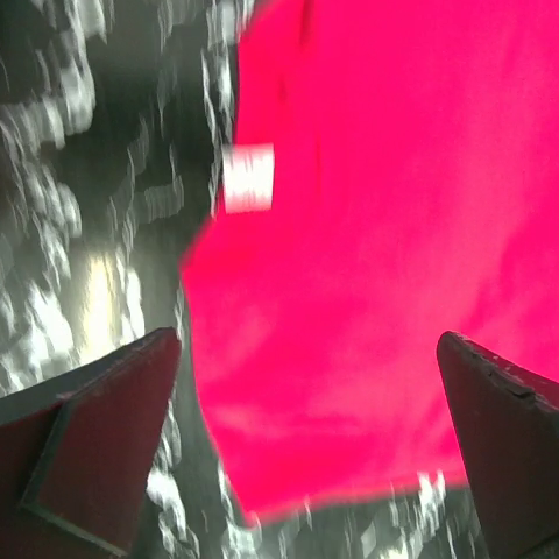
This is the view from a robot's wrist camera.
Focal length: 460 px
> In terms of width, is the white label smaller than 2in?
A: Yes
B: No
A: Yes
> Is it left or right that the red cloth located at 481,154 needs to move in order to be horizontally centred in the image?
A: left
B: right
A: left
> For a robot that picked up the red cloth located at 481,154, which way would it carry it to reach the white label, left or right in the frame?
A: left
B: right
A: left
